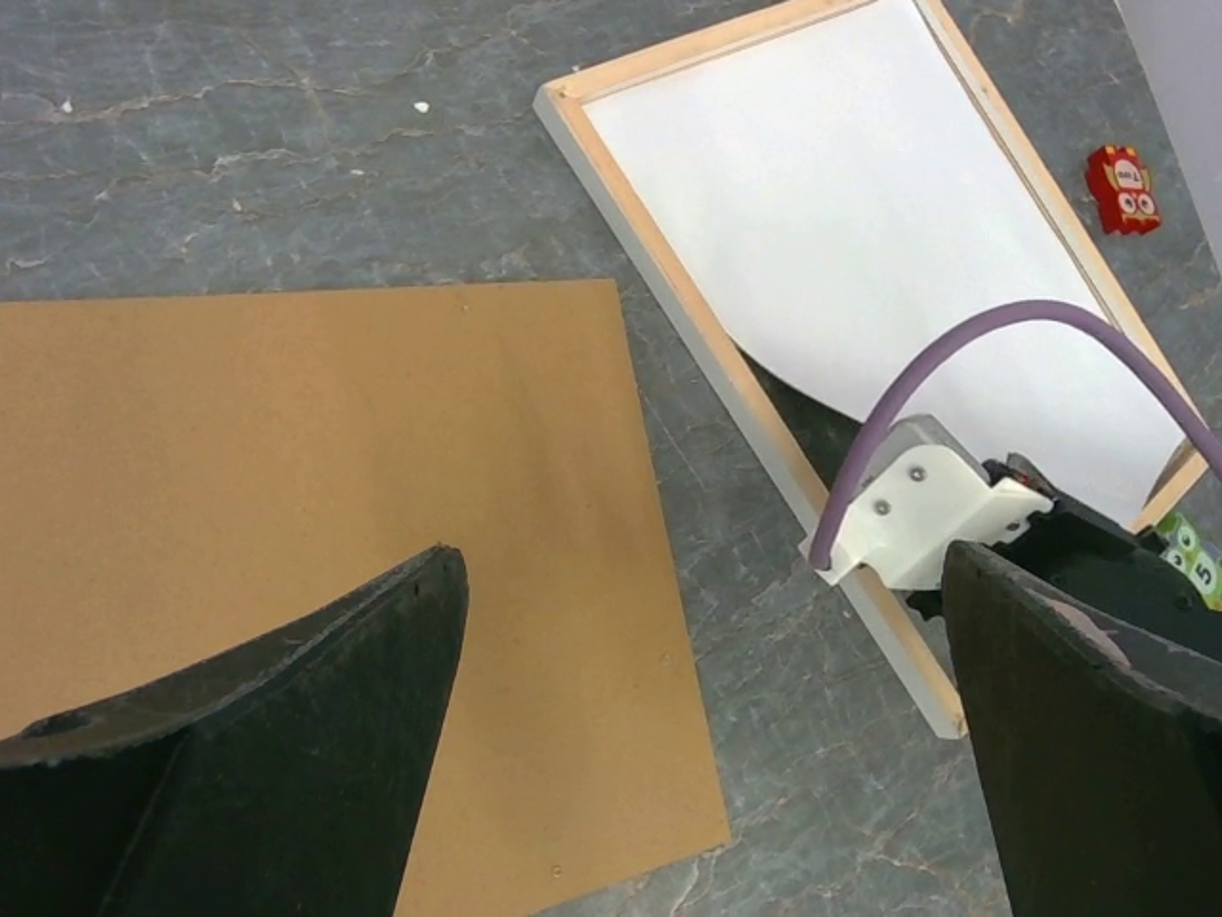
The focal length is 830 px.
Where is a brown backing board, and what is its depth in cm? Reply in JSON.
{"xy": [178, 459], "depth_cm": 35.9}
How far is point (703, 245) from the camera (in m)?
0.49
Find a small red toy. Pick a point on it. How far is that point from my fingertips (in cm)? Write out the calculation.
Where the fingertips would meet: pixel (700, 565), depth ≈ 14.9 cm
Small red toy: pixel (1117, 176), depth ≈ 65.0 cm
Forward = object depth - fingertip depth = 65.0 - 14.9 = 50.1 cm
Right of the fingertips ≈ 32.4 cm
Down from the fingertips ≈ -24.4 cm
Total distance = sqrt(forward^2 + right^2 + down^2) = sqrt(50.1^2 + 32.4^2 + (-24.4)^2) = 64.5 cm
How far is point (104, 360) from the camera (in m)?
0.35
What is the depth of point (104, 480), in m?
0.35
